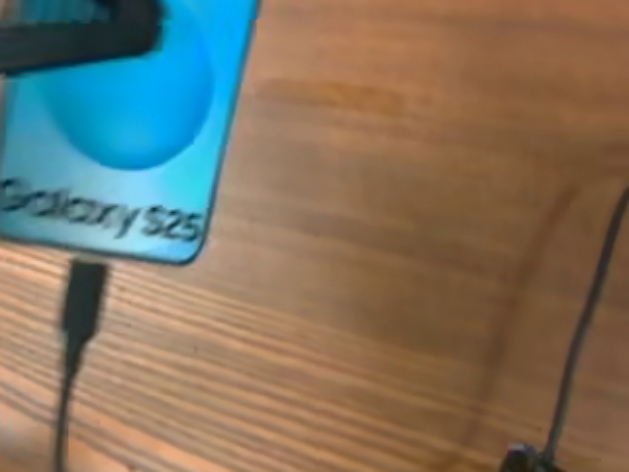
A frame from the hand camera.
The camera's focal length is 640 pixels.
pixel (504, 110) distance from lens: 36 centimeters
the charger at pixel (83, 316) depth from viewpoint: 39 centimeters
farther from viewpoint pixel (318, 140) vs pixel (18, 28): pixel (318, 140)
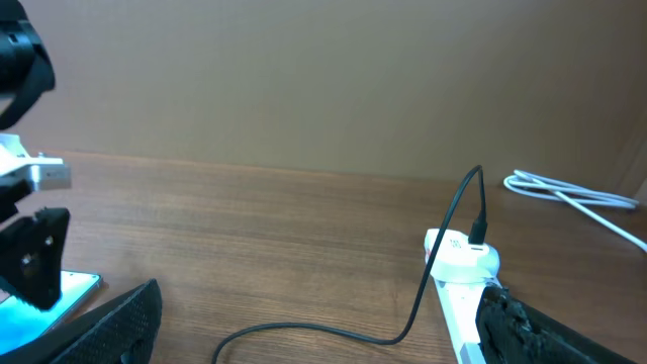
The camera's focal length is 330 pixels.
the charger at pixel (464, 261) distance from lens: 33 centimeters
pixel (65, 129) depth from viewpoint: 64 centimeters
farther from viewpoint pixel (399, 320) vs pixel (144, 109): pixel (144, 109)
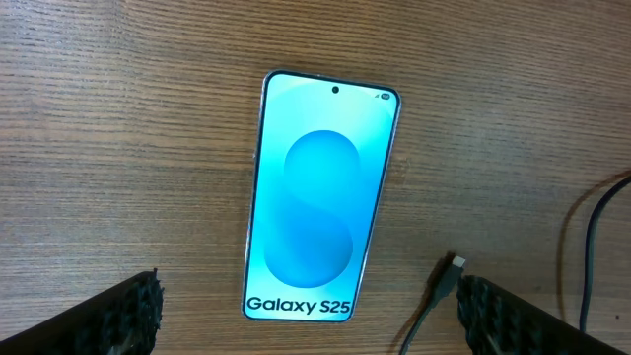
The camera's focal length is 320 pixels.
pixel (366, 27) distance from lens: 16 centimeters
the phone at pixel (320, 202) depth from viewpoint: 18 centimeters
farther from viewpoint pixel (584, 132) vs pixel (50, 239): pixel (584, 132)
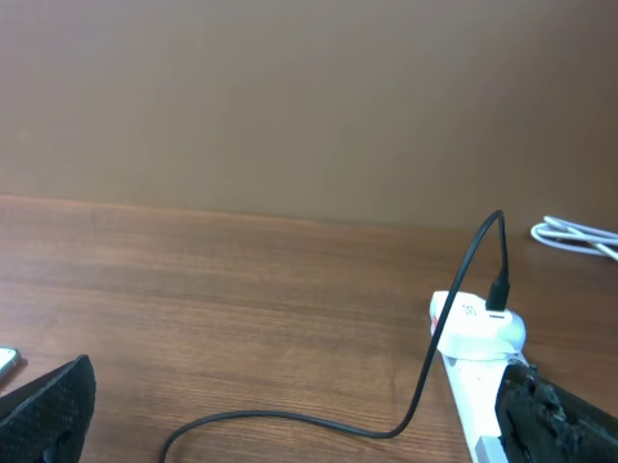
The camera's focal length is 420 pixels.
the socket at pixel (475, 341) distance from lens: 33 centimeters
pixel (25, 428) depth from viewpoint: 7 centimeters
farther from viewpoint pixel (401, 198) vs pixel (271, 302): pixel (401, 198)
